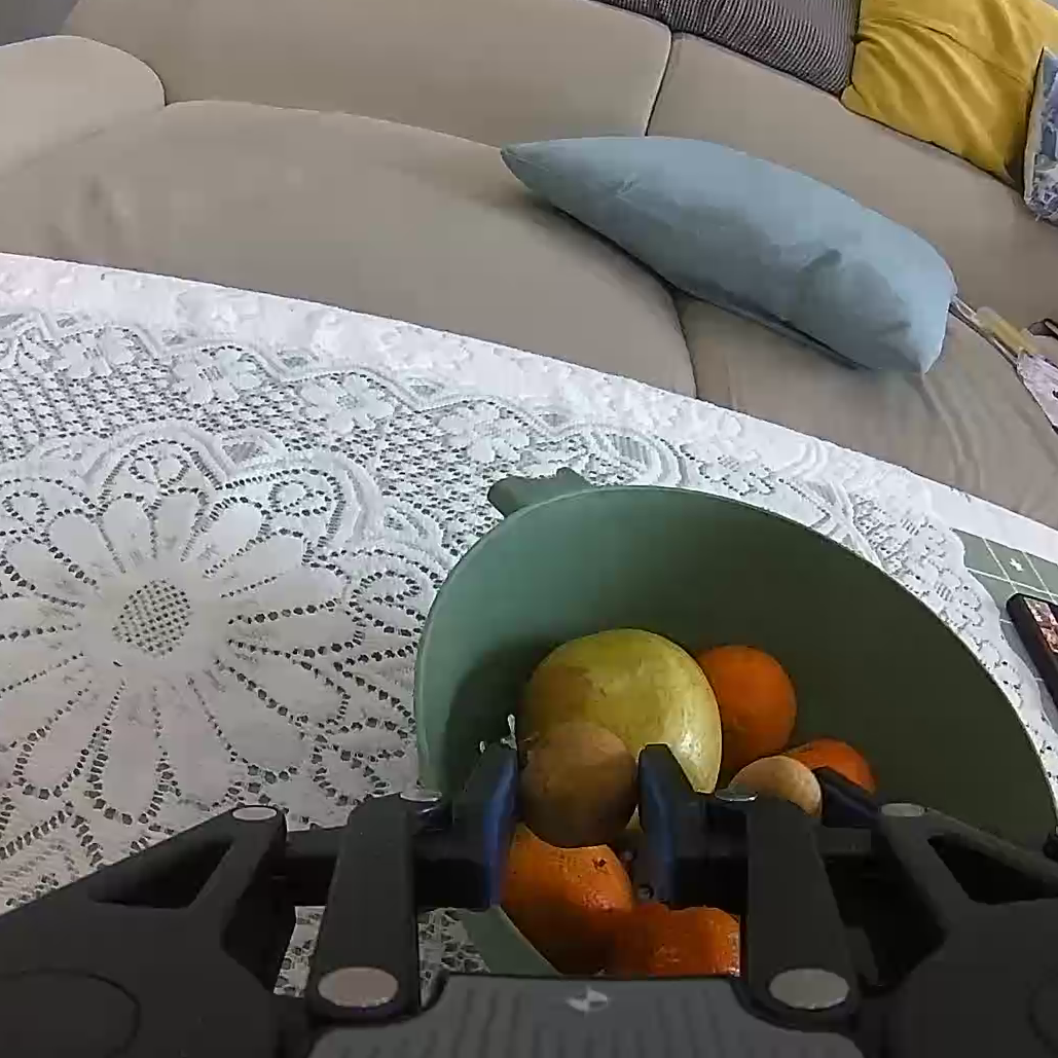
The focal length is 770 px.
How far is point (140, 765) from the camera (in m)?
0.204
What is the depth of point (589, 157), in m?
0.649
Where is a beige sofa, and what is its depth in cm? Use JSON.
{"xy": [375, 163], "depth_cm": 67.2}
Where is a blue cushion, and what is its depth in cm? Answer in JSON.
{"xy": [745, 244], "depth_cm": 62.9}
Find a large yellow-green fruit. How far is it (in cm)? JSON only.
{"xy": [634, 687], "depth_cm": 21.3}
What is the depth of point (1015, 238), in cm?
114.1
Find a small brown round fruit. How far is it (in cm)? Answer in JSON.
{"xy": [576, 790], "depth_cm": 13.8}
